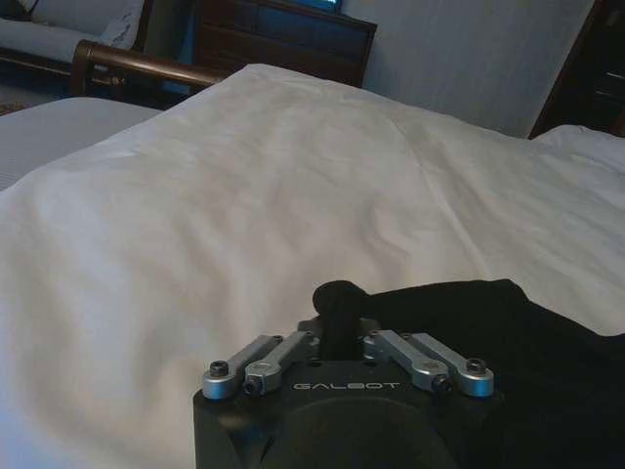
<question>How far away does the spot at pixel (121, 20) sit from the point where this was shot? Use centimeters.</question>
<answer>I'd estimate 235.1 centimeters.</answer>
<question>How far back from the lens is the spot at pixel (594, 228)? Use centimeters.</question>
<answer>49.4 centimeters, roughly.</answer>
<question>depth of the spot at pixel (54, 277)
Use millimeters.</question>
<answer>About 203 millimeters from the camera.</answer>
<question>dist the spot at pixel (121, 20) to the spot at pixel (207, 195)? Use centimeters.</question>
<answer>About 265.9 centimeters, straight-line.</answer>
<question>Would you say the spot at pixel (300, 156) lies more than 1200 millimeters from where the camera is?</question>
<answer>no</answer>
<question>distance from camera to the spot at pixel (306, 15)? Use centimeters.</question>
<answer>The spot at pixel (306, 15) sits about 240.4 centimeters away.</answer>
